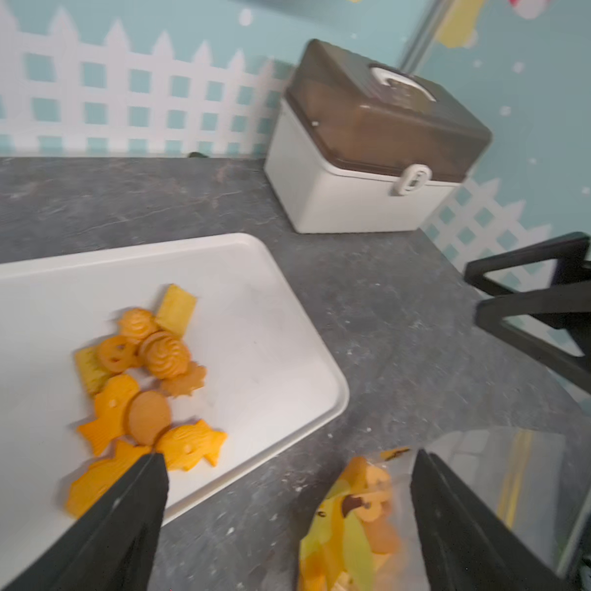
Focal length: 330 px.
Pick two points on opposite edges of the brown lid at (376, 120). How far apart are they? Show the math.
Real span ≈ 33.4 cm
Endpoints: (288, 88), (477, 158)
Apparent span = sqrt((477 - 288)^2 + (158 - 88)^2) = 202 px
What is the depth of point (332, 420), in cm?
37.4
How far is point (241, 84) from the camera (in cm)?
57.7
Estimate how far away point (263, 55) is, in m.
0.560
